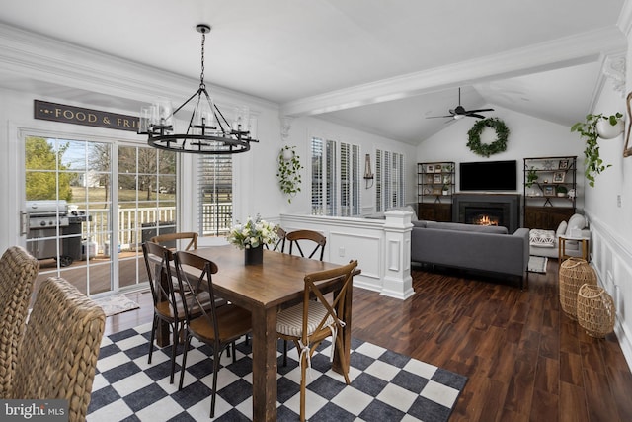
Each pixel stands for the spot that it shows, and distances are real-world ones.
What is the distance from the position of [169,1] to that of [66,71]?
1.51 m

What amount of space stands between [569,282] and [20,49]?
221 inches

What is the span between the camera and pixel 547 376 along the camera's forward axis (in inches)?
96.6

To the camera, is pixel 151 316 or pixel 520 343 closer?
pixel 520 343

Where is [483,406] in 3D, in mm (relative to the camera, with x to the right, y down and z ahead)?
(1041, 1217, 2107)

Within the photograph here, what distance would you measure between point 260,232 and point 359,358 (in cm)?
127

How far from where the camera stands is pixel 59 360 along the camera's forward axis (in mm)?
737

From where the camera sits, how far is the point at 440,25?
282 centimetres

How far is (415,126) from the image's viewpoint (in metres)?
8.27

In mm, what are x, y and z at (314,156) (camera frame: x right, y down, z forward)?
(-26, -965, 6016)

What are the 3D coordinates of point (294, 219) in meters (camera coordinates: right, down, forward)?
(-0.33, 0.14, 5.32)

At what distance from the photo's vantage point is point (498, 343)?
297 centimetres

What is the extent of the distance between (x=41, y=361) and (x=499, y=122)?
9578 mm

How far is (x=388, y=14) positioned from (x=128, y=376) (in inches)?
131

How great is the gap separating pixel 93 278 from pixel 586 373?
476cm

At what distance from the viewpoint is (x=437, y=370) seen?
2520mm

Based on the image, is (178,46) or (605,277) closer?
(178,46)

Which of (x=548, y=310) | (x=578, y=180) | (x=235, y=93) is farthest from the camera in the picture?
(x=578, y=180)

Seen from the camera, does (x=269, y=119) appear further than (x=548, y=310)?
Yes

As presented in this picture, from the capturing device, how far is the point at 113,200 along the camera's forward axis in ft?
12.9

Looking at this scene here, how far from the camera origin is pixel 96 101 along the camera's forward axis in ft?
11.7

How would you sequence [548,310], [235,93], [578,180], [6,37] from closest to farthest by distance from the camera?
[6,37]
[548,310]
[235,93]
[578,180]

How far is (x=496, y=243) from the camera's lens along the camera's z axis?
14.9ft
